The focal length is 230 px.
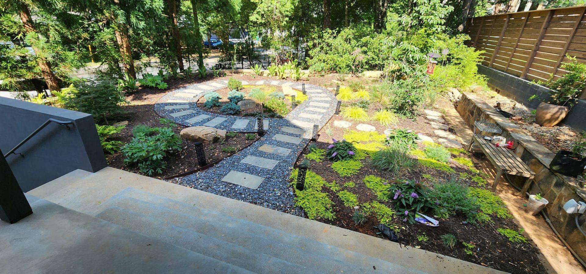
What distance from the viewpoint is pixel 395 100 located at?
5812 mm

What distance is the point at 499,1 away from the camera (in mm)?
11508

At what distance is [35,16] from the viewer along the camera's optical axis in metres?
5.70

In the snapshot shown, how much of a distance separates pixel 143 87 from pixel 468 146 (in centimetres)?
930

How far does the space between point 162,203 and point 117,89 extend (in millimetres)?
4088

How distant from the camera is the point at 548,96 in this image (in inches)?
189

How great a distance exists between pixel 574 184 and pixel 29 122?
21.9 feet

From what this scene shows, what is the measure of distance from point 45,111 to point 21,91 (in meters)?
4.82

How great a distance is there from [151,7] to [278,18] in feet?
15.1

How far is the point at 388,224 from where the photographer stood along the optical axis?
8.65ft

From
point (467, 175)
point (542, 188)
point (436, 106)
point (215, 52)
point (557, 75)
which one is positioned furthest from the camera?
point (215, 52)

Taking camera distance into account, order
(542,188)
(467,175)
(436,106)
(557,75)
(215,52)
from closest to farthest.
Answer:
1. (542,188)
2. (467,175)
3. (557,75)
4. (436,106)
5. (215,52)

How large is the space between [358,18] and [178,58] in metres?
9.21

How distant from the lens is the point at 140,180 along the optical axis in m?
2.87

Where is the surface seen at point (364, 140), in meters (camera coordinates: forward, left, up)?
(4.65, -1.43, -0.07)

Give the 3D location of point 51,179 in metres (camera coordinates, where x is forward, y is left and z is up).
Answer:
(3.39, 3.53, -0.62)

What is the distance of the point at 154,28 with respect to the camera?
22.0 ft

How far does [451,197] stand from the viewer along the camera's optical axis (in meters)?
2.90

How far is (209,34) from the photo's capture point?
1493 centimetres

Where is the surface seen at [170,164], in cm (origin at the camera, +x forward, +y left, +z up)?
(371, 196, -44)

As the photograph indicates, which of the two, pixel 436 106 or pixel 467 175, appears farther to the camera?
pixel 436 106

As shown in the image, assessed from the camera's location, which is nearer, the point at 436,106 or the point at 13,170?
the point at 13,170
